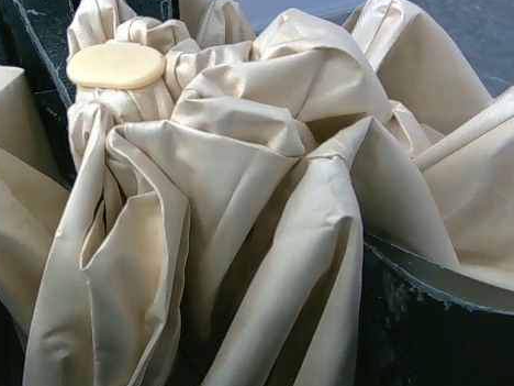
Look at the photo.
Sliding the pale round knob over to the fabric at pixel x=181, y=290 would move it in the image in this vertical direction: down.
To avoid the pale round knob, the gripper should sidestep right.
